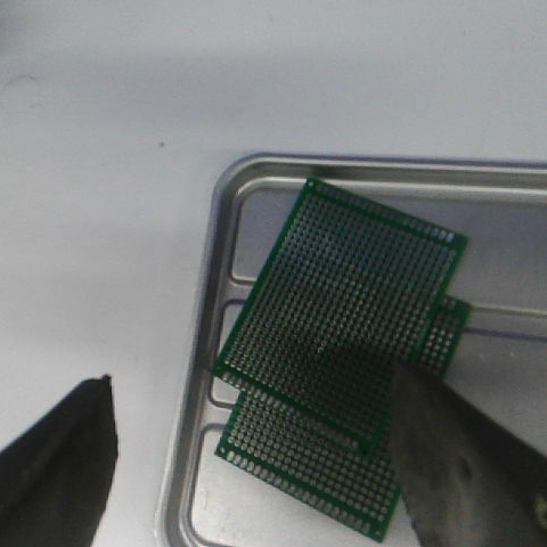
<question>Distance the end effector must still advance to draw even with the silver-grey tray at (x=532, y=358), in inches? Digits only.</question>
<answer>2.1</answer>
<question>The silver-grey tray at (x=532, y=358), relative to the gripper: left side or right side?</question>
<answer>right</answer>
